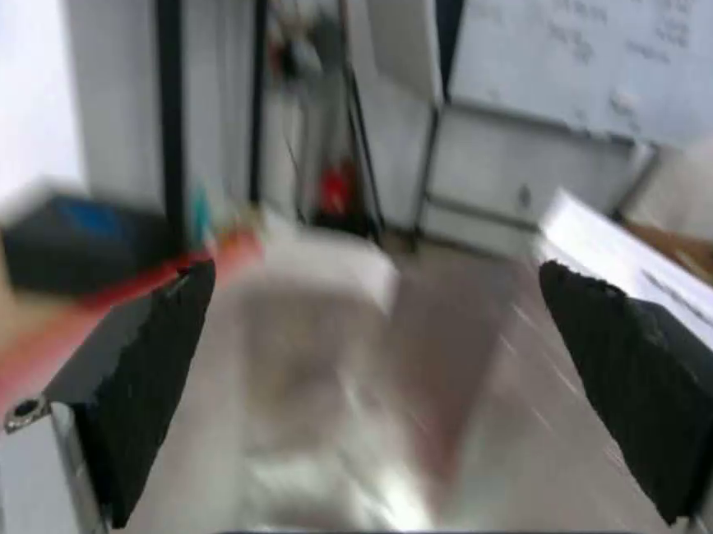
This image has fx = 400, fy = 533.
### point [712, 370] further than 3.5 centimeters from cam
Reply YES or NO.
YES.

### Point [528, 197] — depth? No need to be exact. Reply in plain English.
Somewhere near 287 centimeters.

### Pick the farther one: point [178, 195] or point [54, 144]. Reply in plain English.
Point [178, 195] is further.

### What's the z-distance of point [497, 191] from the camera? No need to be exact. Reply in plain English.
Somewhere near 289 centimeters.

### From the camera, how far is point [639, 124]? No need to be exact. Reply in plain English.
Approximately 241 centimeters.

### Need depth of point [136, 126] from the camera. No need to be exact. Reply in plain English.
Point [136, 126] sits about 81 centimeters away.

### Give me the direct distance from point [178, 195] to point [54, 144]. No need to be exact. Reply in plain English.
About 21 centimeters.

